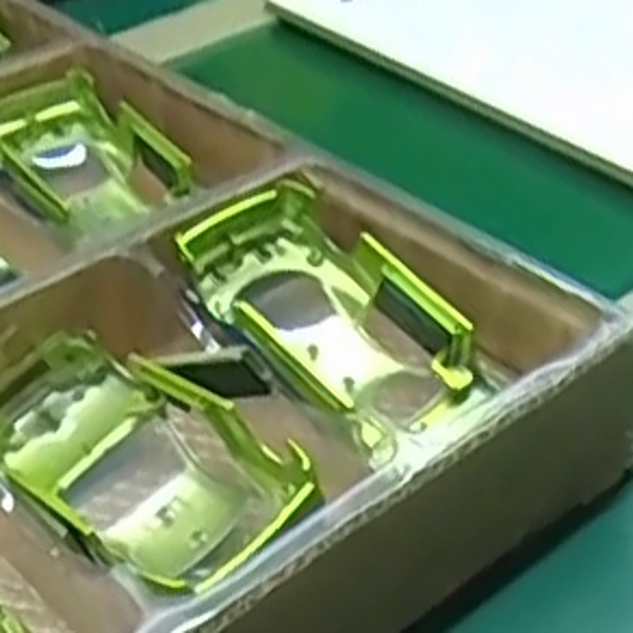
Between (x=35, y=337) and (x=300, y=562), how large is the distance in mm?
147

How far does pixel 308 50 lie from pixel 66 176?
177 mm

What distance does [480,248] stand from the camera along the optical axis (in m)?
0.397

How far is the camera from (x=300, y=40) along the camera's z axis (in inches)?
25.83

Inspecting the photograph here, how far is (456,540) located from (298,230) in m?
0.144

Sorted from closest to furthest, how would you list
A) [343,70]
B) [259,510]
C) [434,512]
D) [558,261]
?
[434,512] < [259,510] < [558,261] < [343,70]

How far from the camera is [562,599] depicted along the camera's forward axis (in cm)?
34.7

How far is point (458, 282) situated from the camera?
1.336ft

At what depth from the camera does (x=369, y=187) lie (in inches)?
17.07

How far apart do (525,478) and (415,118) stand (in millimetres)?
284

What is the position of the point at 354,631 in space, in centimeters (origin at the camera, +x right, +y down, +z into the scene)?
(1.0, 8.2, 31.6)

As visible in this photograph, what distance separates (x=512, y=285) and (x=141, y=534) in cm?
13.8

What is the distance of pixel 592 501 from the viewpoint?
0.367 m

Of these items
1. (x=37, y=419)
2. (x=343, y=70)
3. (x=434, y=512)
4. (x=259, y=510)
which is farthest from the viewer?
(x=343, y=70)

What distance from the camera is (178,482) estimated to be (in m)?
0.374

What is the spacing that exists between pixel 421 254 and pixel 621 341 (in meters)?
0.091

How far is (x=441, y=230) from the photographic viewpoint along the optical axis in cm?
40.9

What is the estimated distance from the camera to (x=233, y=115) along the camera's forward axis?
480 mm

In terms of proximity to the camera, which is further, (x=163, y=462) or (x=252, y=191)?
(x=252, y=191)

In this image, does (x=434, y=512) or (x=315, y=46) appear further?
(x=315, y=46)

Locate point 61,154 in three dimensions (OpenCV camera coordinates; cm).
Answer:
(-10.3, -6.5, 52.3)

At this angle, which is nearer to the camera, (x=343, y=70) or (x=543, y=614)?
(x=543, y=614)

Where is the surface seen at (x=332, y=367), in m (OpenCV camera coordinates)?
(0.006, 0.017, 0.417)
